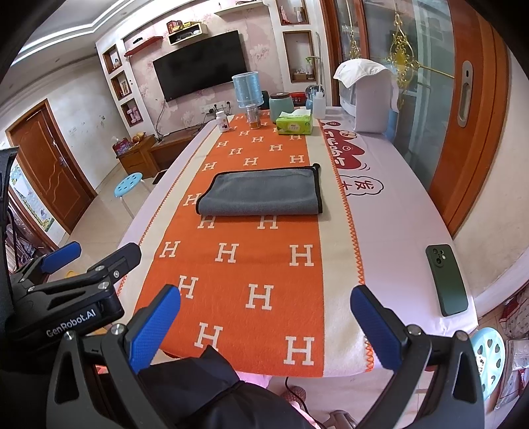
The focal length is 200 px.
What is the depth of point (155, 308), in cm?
8.4
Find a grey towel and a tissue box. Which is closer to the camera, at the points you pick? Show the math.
Grey towel: at (278, 191), depth ~ 48.6 cm
Tissue box: at (300, 124), depth ~ 68.3 cm
Depths: 48.6 < 68.3
Closer: grey towel
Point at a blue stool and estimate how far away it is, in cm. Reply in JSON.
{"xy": [131, 181], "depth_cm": 141.5}
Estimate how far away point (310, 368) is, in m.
0.236
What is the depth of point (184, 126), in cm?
232.2
